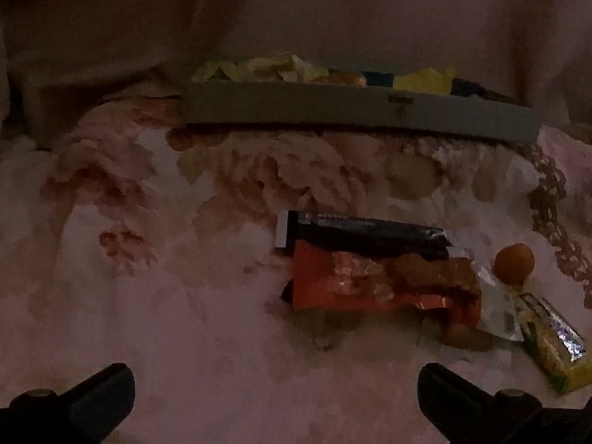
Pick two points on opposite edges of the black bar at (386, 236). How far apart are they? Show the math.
Real size ≈ 13.9 cm
Endpoints: (275, 231), (448, 239)
Size in pixels = √((448 − 275)² + (239 − 231)²) = 173 px
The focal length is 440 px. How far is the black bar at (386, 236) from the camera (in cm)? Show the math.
Distance from the camera = focal length × real size / size in pixels = 440 × 13.9 / 173 = 35.4 cm
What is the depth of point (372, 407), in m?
0.229
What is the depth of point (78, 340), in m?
0.242
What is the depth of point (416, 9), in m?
0.538
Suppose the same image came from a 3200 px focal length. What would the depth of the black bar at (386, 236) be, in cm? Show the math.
Distance from the camera = focal length × real size / size in pixels = 3200 × 13.9 / 173 = 257.1 cm
